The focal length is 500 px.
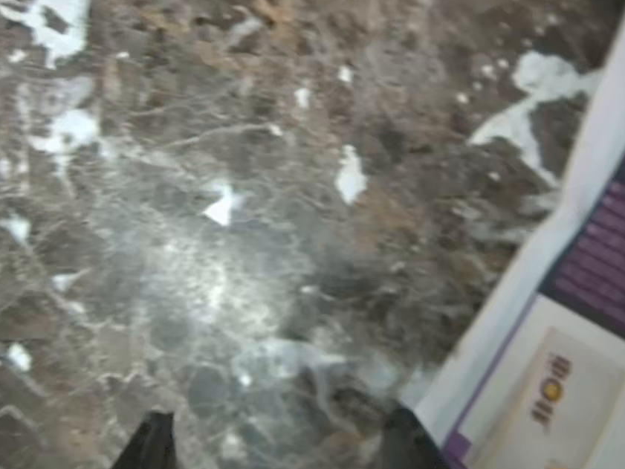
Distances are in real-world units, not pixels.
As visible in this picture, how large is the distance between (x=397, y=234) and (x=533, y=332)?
3.3 cm

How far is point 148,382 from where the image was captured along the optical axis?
144mm

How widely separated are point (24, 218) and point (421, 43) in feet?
0.414

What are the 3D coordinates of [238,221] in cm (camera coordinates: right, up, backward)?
(-2.0, 0.4, -13.0)

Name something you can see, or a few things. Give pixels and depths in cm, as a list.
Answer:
- marble table (187, 169): 13.3 cm

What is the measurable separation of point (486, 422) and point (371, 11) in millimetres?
87

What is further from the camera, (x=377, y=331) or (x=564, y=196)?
(x=377, y=331)

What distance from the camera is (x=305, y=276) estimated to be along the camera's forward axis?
12.7 centimetres

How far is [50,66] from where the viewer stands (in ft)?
0.465

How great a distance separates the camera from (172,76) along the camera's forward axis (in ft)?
0.430

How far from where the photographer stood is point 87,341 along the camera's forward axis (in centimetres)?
14.8

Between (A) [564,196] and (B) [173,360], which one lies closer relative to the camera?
(A) [564,196]

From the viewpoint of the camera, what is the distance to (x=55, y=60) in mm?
141

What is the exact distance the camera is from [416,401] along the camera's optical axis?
0.123 metres

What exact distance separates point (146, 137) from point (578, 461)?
0.120 m

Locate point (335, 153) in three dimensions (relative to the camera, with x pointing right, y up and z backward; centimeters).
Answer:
(0.5, 1.9, -12.1)

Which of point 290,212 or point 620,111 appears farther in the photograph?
point 290,212

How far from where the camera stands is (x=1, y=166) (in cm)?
15.1
